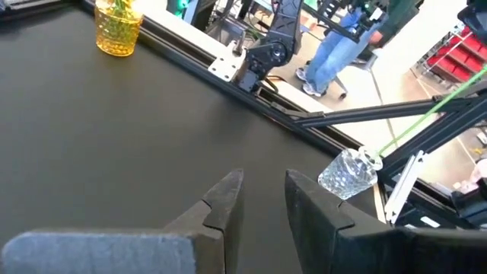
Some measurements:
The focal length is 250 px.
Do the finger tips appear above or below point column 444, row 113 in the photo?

below

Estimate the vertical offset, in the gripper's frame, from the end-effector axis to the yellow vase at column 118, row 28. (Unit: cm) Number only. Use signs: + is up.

8.9

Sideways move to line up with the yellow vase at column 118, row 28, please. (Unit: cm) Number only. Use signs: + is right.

-21.6

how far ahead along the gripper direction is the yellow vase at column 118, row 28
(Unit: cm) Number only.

33.5

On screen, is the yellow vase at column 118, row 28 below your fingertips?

no

